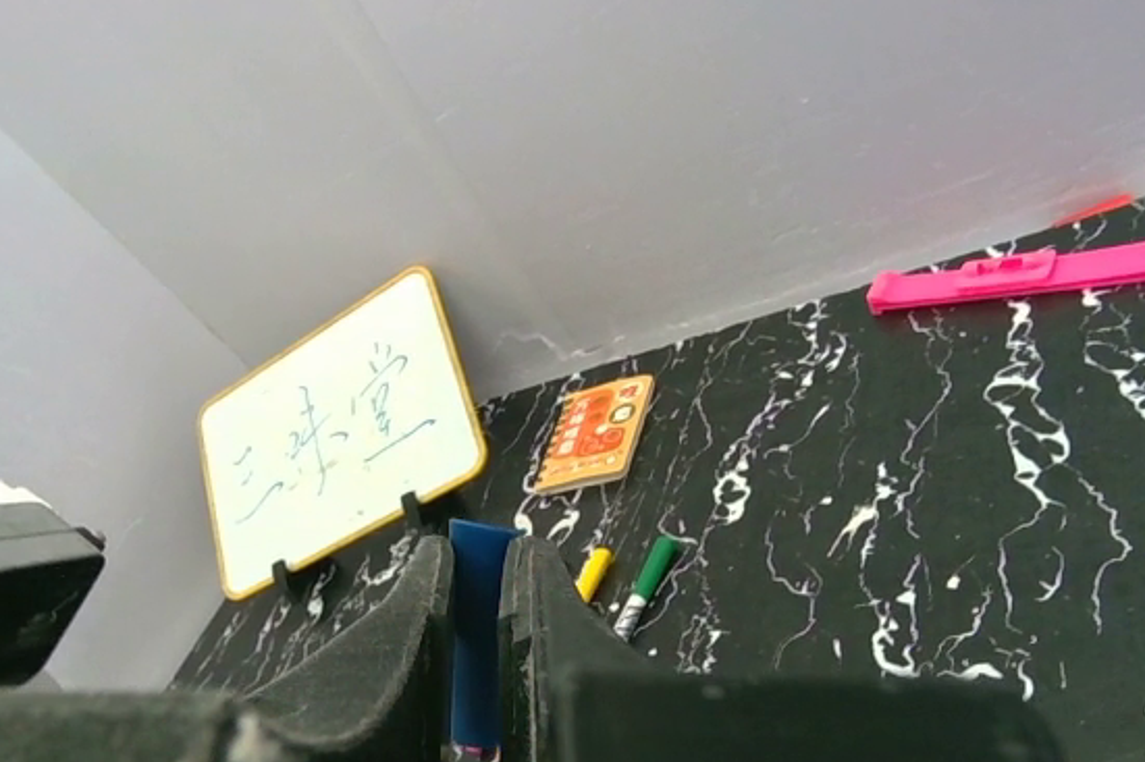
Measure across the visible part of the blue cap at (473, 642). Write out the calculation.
Actual size ≈ 4.1 cm
Endpoints: (464, 748), (484, 523)
Size in pixels = √((484 − 464)² + (748 − 523)²) = 226 px
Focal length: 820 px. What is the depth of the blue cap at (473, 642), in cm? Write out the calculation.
Distance = focal length × actual size ÷ size in pixels = 820 × 4.1 ÷ 226 = 14.9 cm
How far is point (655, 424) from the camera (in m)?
0.591
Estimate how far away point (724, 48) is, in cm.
50.9
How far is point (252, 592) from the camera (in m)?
0.736
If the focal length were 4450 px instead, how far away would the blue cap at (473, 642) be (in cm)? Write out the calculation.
Distance = focal length × actual size ÷ size in pixels = 4450 × 4.1 ÷ 226 = 80.7 cm
